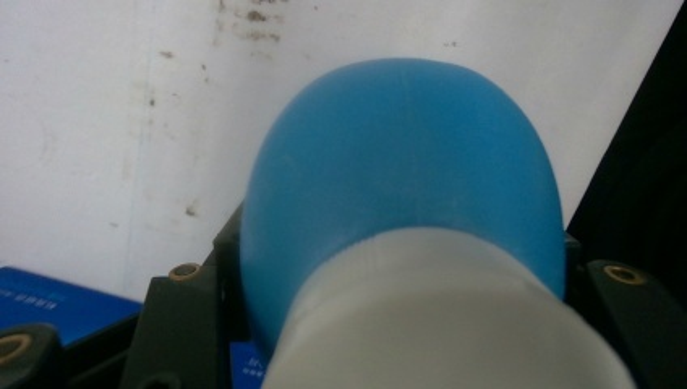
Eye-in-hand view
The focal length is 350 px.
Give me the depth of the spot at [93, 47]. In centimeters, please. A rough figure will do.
22
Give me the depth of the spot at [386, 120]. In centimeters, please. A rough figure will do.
9
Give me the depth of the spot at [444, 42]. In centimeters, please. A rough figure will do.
21
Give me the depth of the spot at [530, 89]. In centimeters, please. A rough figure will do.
22
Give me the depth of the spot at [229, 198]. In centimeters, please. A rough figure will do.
24
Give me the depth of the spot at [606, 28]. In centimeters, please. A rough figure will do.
21
